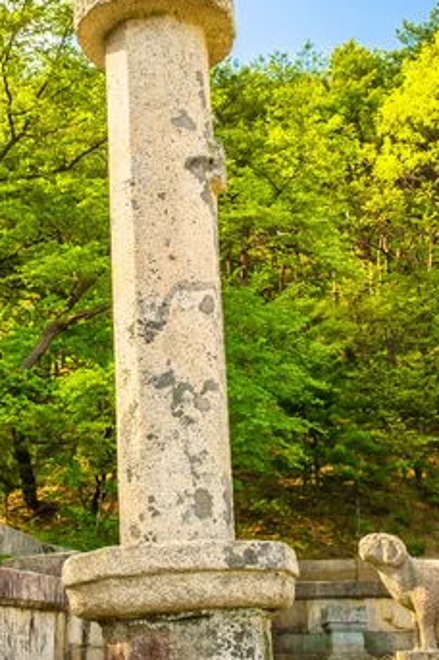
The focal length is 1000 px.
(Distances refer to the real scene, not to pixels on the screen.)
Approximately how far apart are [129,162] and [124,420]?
129cm

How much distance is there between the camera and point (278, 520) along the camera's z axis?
2061cm

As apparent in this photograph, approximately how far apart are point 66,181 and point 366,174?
12.6m

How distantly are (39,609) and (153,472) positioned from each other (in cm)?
537

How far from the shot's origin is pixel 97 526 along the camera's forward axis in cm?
1657

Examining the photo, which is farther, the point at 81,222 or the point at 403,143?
the point at 403,143

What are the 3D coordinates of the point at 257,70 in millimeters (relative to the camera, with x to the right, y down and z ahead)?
(909, -6306, 24159)

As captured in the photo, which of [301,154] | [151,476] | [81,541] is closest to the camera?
[151,476]

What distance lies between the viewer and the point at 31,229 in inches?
645

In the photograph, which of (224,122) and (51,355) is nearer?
(51,355)

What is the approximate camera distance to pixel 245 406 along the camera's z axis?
581 inches

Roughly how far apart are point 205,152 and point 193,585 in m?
2.12

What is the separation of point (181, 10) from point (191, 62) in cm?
29

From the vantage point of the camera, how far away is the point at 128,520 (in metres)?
4.53

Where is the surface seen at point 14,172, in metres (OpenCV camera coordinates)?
(-3.49, -2.69, 16.81)

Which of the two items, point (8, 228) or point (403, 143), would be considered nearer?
point (8, 228)

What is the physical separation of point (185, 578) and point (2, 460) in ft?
55.1

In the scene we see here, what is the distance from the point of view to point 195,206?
4.91 meters

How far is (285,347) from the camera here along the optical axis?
16.8 meters

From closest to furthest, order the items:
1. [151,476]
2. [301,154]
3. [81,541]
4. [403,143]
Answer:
1. [151,476]
2. [81,541]
3. [301,154]
4. [403,143]

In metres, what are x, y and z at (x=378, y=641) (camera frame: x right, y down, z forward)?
(2.12, 4.18, 13.60)

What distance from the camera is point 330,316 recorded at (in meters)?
21.3

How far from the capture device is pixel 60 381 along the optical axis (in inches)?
580
